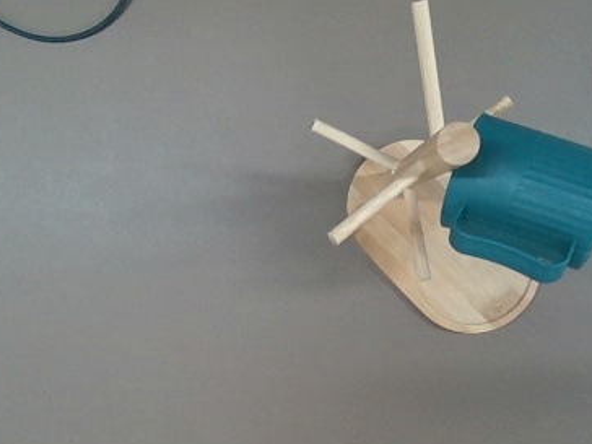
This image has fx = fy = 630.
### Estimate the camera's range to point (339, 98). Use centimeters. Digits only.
65.1

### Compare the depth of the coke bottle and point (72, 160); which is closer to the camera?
coke bottle not visible

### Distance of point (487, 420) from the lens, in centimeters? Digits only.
63.7

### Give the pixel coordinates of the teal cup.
(532, 197)

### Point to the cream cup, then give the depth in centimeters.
cream cup not found

